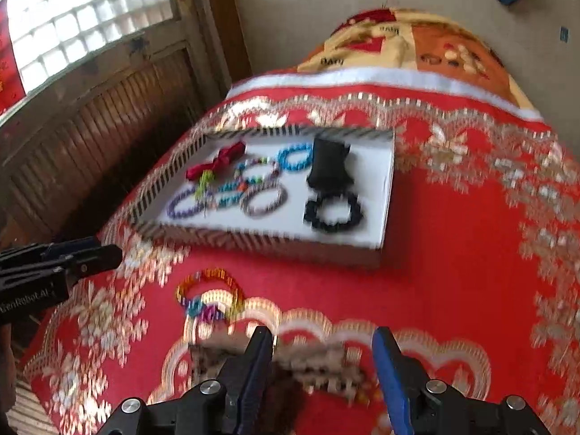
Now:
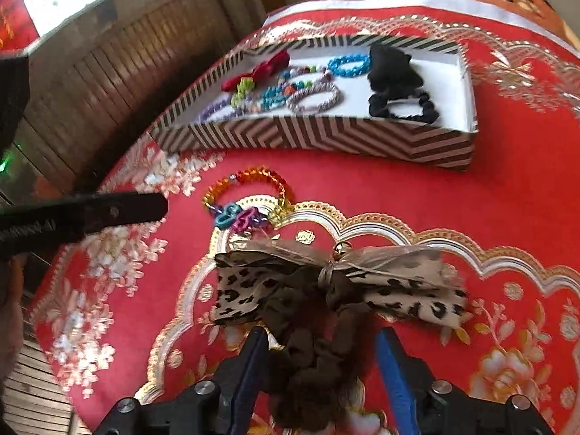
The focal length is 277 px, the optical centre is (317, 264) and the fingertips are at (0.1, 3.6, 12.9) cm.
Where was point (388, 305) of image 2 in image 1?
[307, 382]
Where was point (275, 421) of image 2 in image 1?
out of view
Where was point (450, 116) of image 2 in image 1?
[374, 213]
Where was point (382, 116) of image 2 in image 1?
[312, 225]
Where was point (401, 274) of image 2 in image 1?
[315, 363]
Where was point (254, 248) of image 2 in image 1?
[215, 340]
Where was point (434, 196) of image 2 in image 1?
[350, 294]
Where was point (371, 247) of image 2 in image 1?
[298, 341]
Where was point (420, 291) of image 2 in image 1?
[329, 372]
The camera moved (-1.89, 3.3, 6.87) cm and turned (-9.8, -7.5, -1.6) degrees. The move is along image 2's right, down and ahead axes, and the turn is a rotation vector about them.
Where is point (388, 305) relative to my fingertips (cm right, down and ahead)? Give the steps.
Same point in image 1: (307, 382)
Lens distortion: small
With the camera's turn undone = (307, 382) rotated by (9.8, 7.5, 1.6) degrees = (340, 330)
Disparity in x = 340 - 388 = -48 px
Pixels from centre = 340 - 317 = 23 px
Depth = (focal length * move right - pixels from centre * move ahead) / disparity = (277 * (-1.89) - 23 * 6.87) / (-48) = (-523.53 - 158.01) / (-48) = -681.54 / (-48) = 14.2 cm
Right of the camera = (x - centre x) * depth / focal length = (388 - 317) * 14.2 / 277 = 3.6 cm
Down from the camera = (y - centre y) * depth / focal length = (305 - 264) * 14.2 / 277 = 2.1 cm
Offset = (right, down, depth) - fingertips = (3.6, 2.1, 14.2) - (0.1, 3.6, 12.9) = (3.5, -1.5, 1.3) cm
Between the fingers? no
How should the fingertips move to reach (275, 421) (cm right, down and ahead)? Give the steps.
Same point in image 1: out of view, so can't triangulate
Depth by eye: about 11.8 cm
Right of the camera: about -2.1 cm
Down from the camera: about 7.7 cm
Offset = (right, down, depth) - fingertips = (-2.1, 7.7, 11.8) - (0.1, 3.6, 12.9) = (-2.2, 4.1, -1.1) cm
Between the fingers? no
